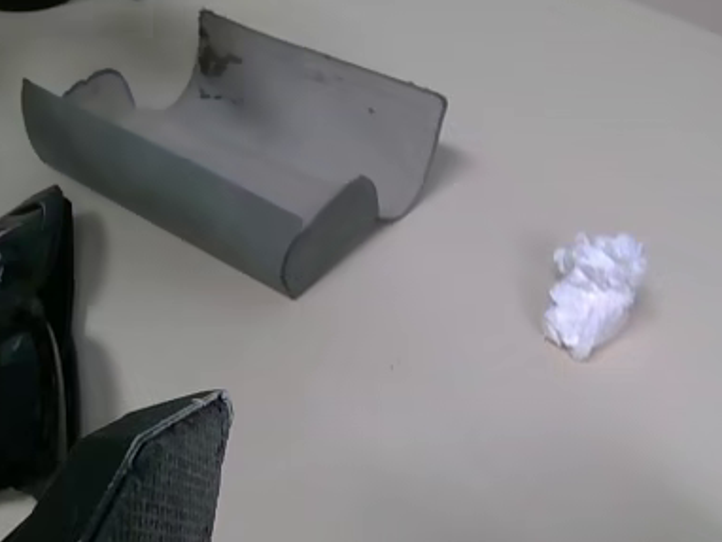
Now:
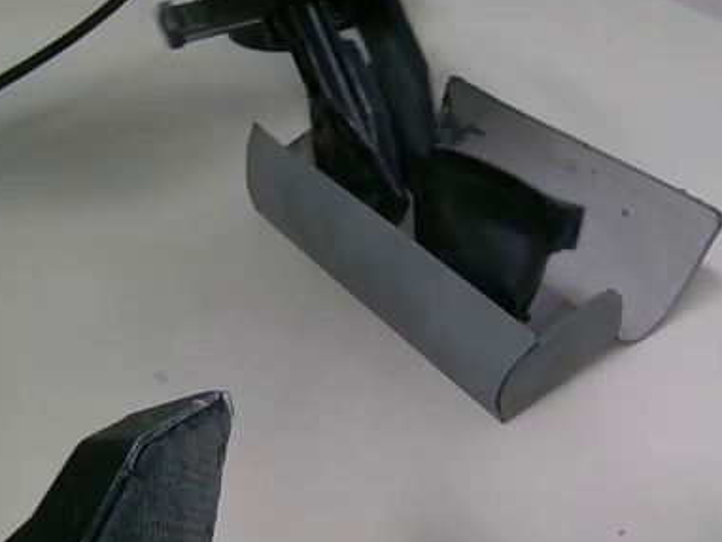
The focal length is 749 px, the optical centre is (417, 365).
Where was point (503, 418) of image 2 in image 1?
[292, 294]
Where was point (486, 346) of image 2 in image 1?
[264, 236]
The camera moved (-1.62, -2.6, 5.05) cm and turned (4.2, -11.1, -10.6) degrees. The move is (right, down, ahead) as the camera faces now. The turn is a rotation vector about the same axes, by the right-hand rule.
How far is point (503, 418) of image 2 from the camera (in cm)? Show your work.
Same point in image 1: (292, 294)
Lens distortion: small
Without the rotation = (292, 294) rotated by (-4.2, 11.1, 10.6) degrees = (448, 341)
Shift in y = 341 - 418 = -77 px
Pixels from centre = 341 - 365 = -24 px
Depth = (focal length * move down - pixels from centre * move ahead) / shift = (749 * (-2.6) - (-24) * 5.05) / (-77) = (-1947.4 - (-121.2)) / (-77) = -1826.2 / (-77) = 23.7 cm
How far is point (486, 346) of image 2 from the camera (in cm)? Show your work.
Same point in image 1: (264, 236)
Lens distortion: small
Without the rotation = (264, 236) rotated by (-4.2, 11.1, 10.6) degrees = (432, 282)
Shift in y = 282 - 346 = -64 px
Pixels from centre = 282 - 365 = -83 px
Depth = (focal length * move down - pixels from centre * move ahead) / shift = (749 * (-2.6) - (-83) * 5.05) / (-64) = (-1947.4 - (-419.15)) / (-64) = -1528.25 / (-64) = 23.9 cm
